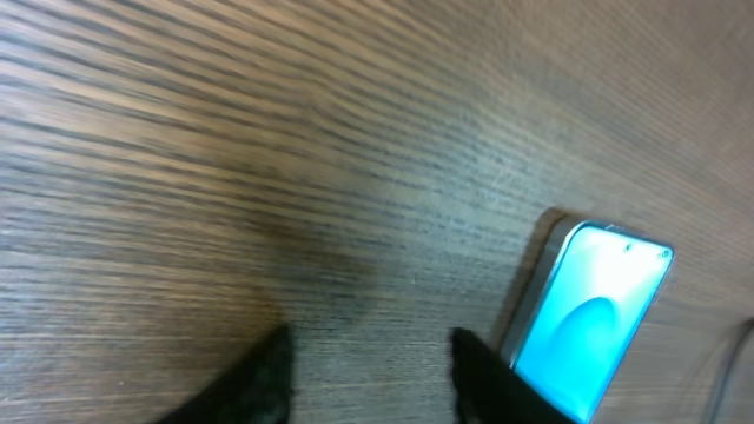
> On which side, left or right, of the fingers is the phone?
Right
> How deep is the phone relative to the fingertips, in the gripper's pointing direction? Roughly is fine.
4 cm
